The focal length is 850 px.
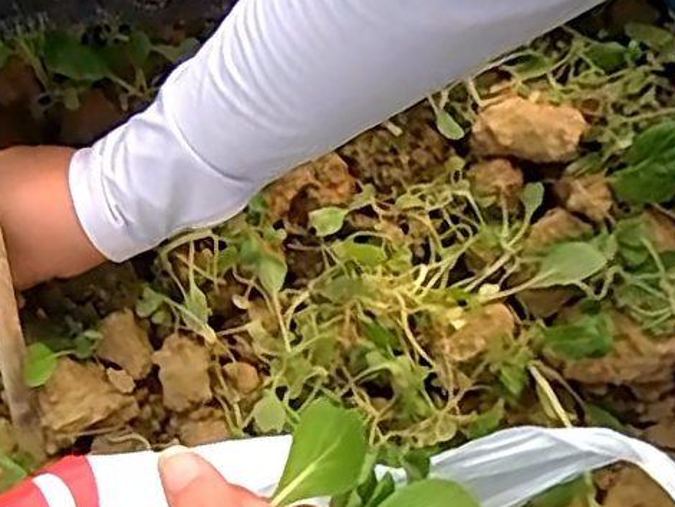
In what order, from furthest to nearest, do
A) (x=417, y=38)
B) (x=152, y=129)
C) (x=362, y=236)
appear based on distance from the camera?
(x=362, y=236) > (x=152, y=129) > (x=417, y=38)

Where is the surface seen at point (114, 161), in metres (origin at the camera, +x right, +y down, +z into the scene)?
(-0.103, -0.042, 0.378)

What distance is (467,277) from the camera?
0.522 meters

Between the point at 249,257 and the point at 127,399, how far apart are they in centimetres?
10.0

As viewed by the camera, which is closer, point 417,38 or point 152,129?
point 417,38

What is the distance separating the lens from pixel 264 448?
1.056 feet

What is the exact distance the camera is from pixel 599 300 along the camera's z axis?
505 millimetres

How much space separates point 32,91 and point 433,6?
278mm

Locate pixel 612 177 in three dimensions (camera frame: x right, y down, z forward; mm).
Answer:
(153, -44, 534)

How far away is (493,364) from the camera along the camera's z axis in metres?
0.487

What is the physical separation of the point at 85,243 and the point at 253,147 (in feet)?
0.340

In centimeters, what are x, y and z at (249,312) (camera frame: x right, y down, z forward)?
(-5.1, 3.3, 47.7)

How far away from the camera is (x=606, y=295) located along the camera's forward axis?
1.669 feet

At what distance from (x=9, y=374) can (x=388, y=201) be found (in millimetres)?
244

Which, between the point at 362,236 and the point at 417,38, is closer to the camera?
the point at 417,38

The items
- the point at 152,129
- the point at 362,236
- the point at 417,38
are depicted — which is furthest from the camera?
the point at 362,236

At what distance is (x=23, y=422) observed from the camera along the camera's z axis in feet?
1.337

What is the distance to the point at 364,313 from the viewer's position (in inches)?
18.62

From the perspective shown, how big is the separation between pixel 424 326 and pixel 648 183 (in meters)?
0.147

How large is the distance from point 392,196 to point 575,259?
0.106 metres

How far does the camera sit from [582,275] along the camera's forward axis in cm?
50.9

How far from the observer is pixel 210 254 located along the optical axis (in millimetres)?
469
